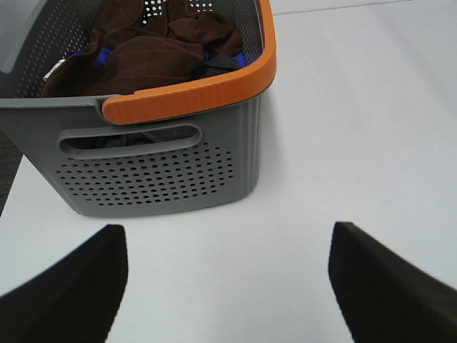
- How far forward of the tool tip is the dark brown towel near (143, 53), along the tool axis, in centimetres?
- 33 centimetres forward.
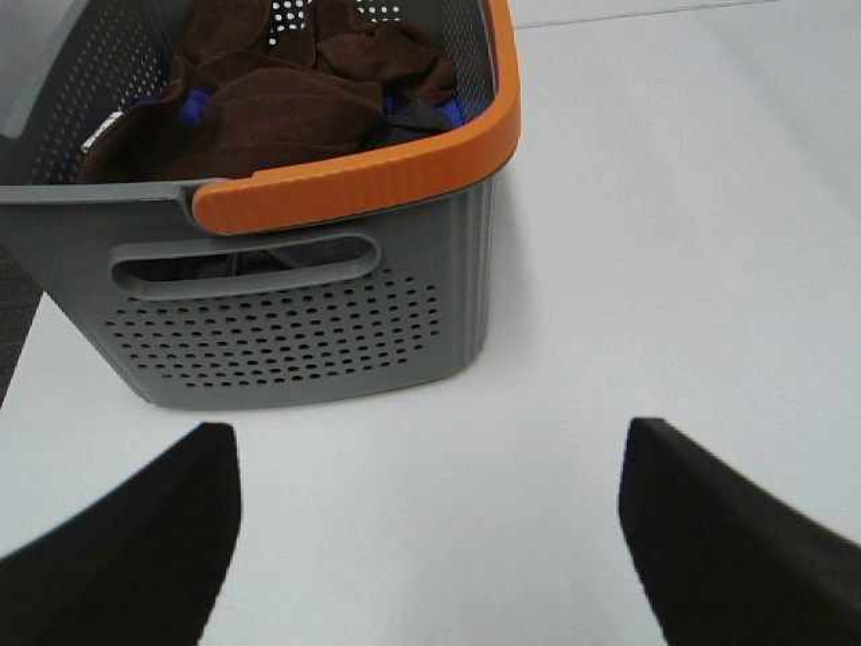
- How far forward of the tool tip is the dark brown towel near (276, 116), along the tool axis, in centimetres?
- 32 centimetres forward.
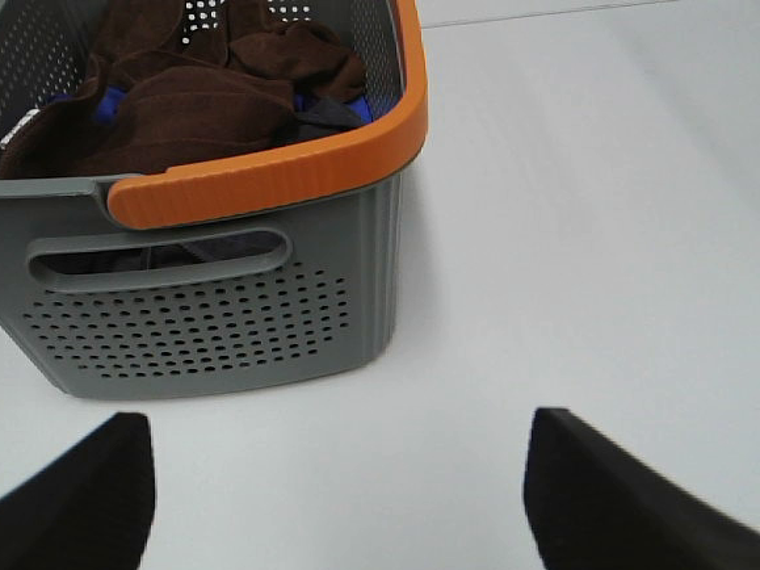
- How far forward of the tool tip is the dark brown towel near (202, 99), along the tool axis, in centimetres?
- 32 centimetres forward.
